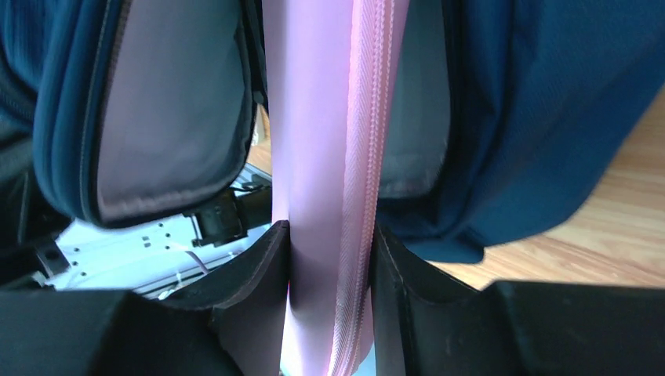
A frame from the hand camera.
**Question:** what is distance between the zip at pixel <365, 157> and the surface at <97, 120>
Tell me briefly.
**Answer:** They're about 0.090 m apart.

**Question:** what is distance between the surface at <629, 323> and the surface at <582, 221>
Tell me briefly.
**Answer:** They're about 0.201 m apart.

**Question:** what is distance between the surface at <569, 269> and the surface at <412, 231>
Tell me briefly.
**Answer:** They're about 0.099 m apart.

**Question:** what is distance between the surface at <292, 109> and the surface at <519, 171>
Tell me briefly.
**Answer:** They're about 0.155 m apart.

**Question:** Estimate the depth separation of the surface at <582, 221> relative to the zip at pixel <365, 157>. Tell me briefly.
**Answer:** The surface at <582, 221> sits 0.095 m further back.

